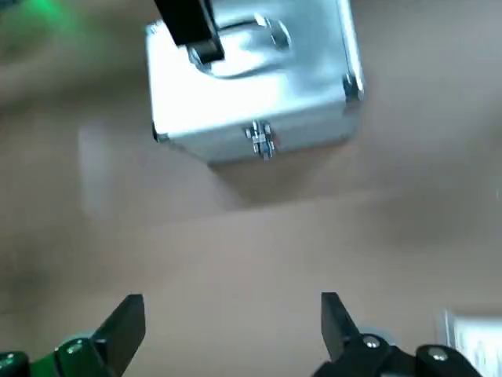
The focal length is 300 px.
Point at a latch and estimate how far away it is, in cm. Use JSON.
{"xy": [260, 133], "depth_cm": 35.1}
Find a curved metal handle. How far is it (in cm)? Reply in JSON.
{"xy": [279, 35], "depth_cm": 32.0}
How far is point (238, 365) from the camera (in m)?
0.474
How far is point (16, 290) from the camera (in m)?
0.602
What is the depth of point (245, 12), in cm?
32.7
